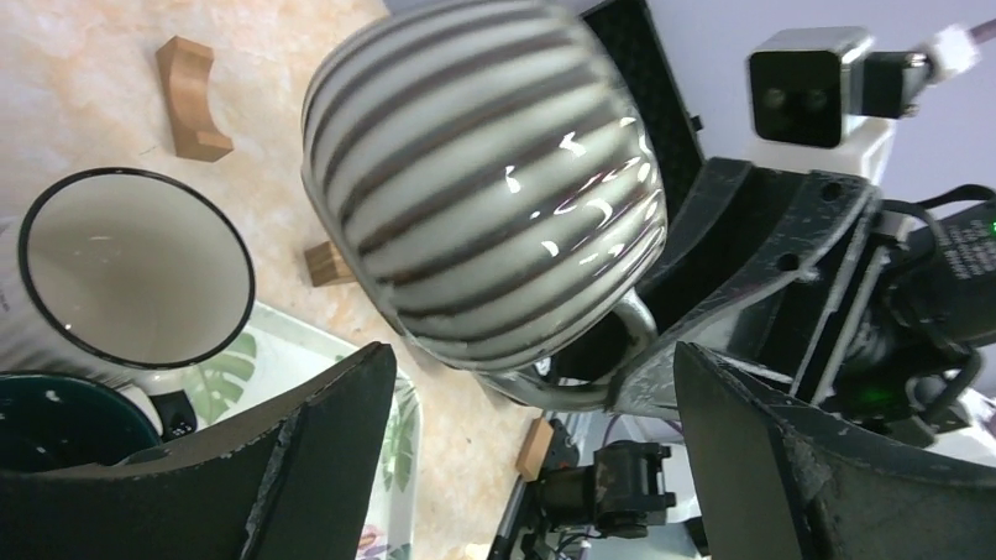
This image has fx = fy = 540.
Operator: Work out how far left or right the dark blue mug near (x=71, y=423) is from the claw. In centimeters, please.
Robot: left by 18.8 cm
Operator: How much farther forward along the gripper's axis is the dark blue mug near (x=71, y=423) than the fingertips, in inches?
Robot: ~0.6 in
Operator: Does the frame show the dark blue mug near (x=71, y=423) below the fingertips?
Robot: yes
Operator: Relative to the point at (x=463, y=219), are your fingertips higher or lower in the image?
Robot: lower
